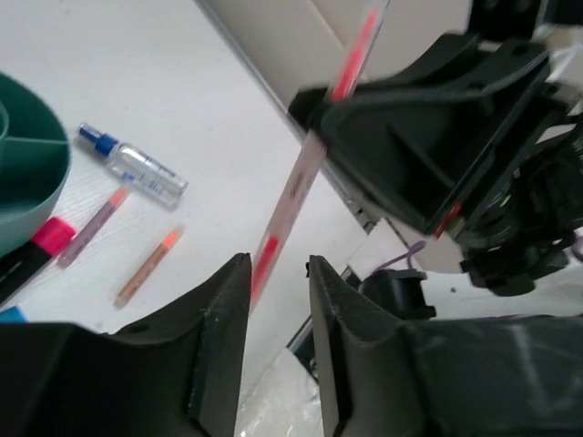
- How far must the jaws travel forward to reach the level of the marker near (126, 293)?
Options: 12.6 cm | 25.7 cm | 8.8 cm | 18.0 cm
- 8.8 cm
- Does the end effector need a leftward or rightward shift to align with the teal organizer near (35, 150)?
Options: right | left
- left
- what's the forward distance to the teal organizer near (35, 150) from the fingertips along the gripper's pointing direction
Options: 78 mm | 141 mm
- 141 mm
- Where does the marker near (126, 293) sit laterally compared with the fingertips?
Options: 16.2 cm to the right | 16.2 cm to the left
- 16.2 cm to the left
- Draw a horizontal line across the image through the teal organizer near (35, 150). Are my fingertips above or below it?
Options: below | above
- below
